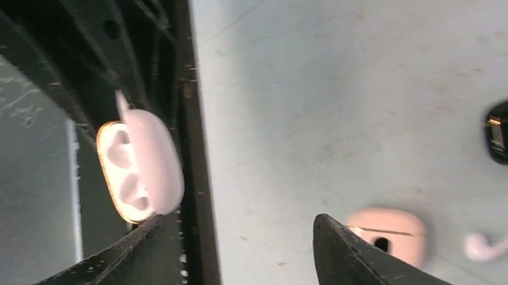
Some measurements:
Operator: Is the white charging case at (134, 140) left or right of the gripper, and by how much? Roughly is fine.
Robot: Something like 5 cm left.
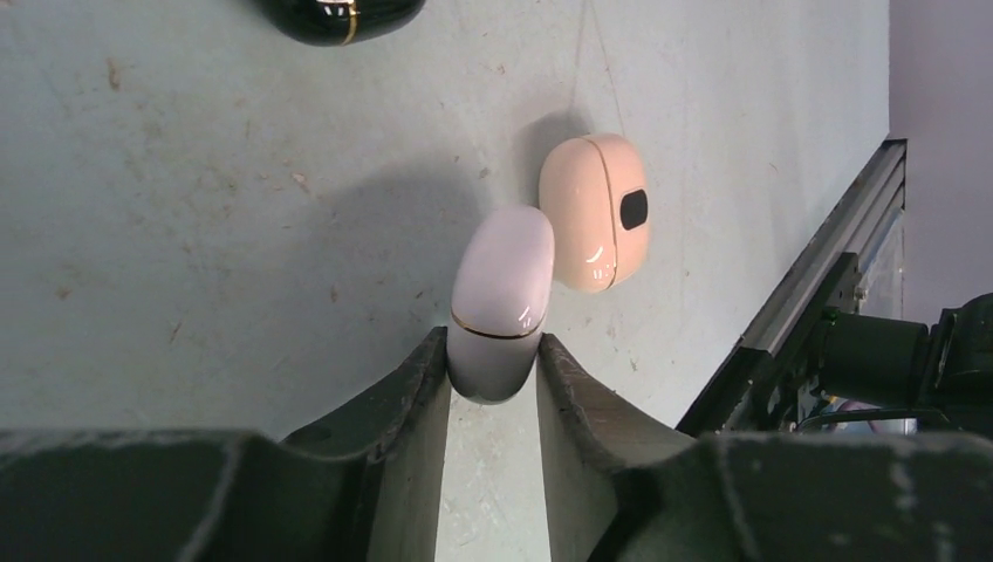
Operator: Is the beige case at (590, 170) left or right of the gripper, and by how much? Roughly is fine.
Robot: Something like 3 cm right.
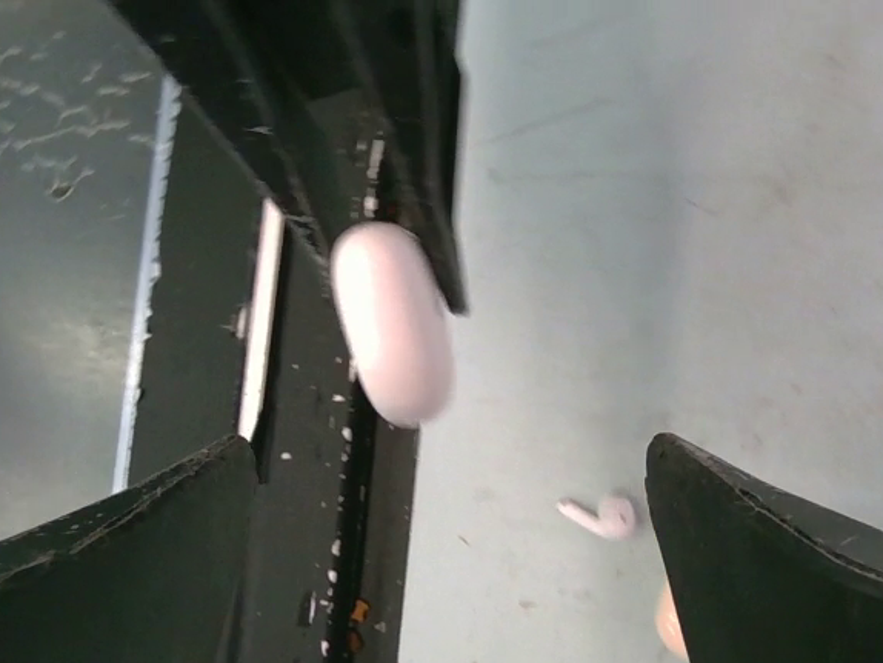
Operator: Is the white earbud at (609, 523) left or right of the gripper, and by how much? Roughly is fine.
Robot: Something like 7 cm right.
